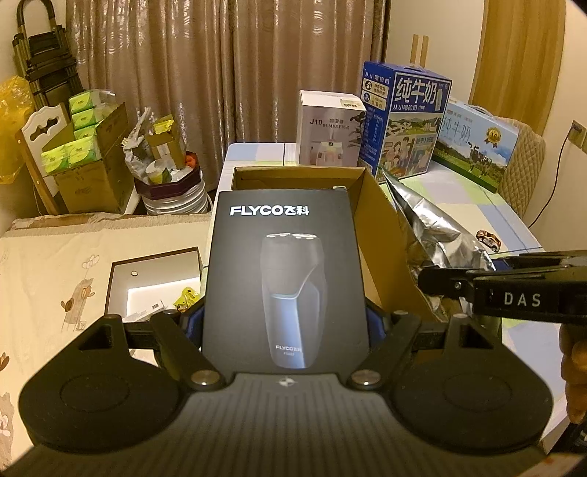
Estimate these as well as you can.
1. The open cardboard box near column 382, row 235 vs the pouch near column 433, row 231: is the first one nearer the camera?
no
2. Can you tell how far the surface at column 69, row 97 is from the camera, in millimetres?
Approximately 1128 millimetres.
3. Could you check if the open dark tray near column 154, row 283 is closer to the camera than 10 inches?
no
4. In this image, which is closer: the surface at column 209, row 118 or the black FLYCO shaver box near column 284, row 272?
The black FLYCO shaver box near column 284, row 272, I think.
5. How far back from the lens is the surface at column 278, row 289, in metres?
The depth is 0.12 metres.
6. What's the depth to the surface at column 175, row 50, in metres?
The camera is 1.17 metres from the surface at column 175, row 50.
